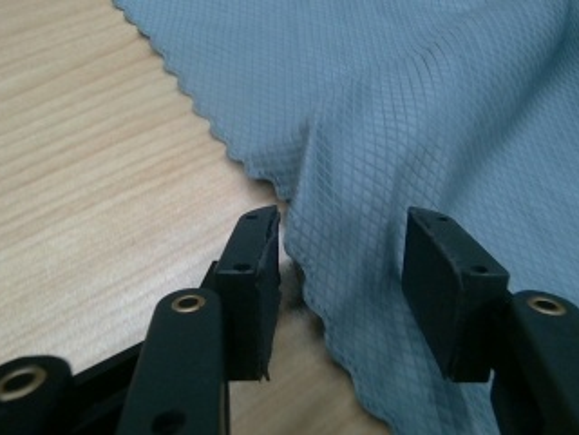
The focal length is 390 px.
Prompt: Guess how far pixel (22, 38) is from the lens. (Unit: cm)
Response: 16.9 cm

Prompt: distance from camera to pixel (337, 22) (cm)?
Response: 17.1 cm

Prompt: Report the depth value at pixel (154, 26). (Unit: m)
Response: 0.172 m

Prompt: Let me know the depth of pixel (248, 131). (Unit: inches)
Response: 5.5 in

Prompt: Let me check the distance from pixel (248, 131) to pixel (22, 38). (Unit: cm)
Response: 11.2 cm

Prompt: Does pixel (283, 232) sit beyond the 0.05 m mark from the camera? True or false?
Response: true

